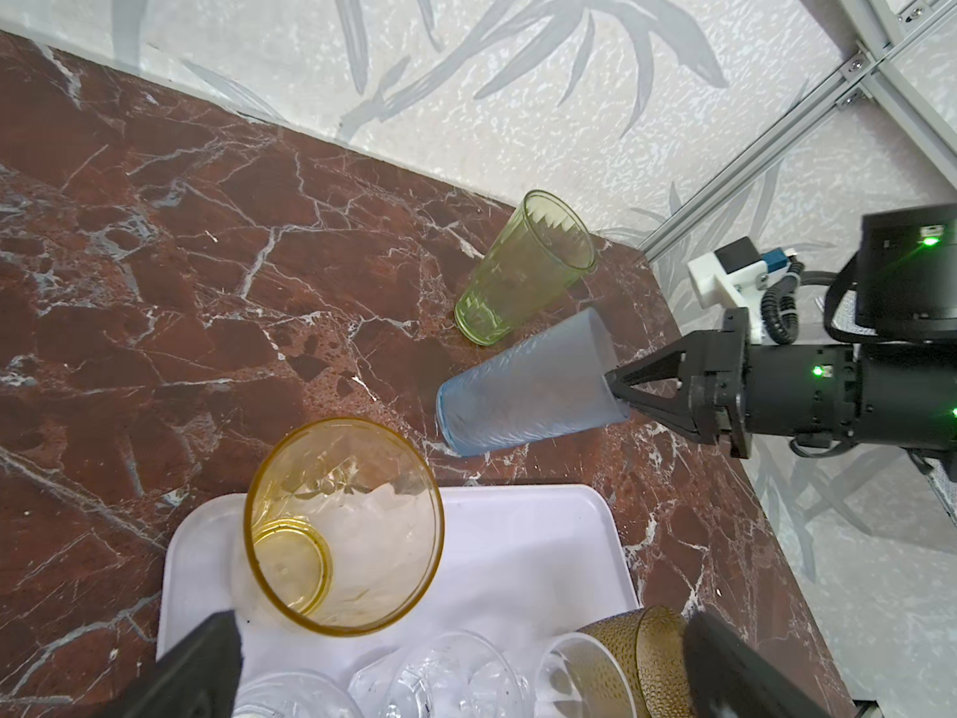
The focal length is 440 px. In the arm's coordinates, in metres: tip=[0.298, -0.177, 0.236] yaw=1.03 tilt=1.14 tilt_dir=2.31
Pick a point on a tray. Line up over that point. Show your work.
Tray: pixel (531, 577)
Spot straight below the gripper: (254, 682)
Gap right in the picture ≈ 0.207 m
Gap up in the picture ≈ 0.074 m
Picture right, in the arm's axes = (cos(yaw), sin(yaw)) = (cos(1.03), sin(1.03)) = (0.515, 0.857)
Picture up, in the arm's axes = (-sin(yaw), cos(yaw)) = (-0.857, 0.515)
Move = gap right × picture right + gap up × picture up = 0.207 × (0.515, 0.857) + 0.074 × (-0.857, 0.515) = (0.043, 0.216) m
Target = tip + move = (0.298, -0.177) + (0.043, 0.216) = (0.341, 0.039) m
Distance to move = √(0.043² + 0.216²) = 0.220 m
Already lined up (within 0.02 m)? 0.220 ≥ 0.02, so no
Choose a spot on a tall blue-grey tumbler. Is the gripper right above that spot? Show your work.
Tall blue-grey tumbler: pixel (527, 411)
Spot straight below the gripper: (254, 682)
Gap right in the picture ≈ 0.147 m
Gap up in the picture ≈ 0.170 m
Picture right, in the arm's axes = (cos(yaw), sin(yaw)) = (cos(1.03), sin(1.03)) = (0.515, 0.857)
Picture up, in the arm's axes = (-sin(yaw), cos(yaw)) = (-0.857, 0.515)
Move = gap right × picture right + gap up × picture up = 0.147 × (0.515, 0.857) + 0.170 × (-0.857, 0.515) = (-0.070, 0.214) m
Target = tip + move = (0.298, -0.177) + (-0.070, 0.214) = (0.228, 0.037) m
Distance to move = √((-0.070)² + 0.214²) = 0.225 m
Lined up (within 0.02 m)? 0.225 ≥ 0.02, so no
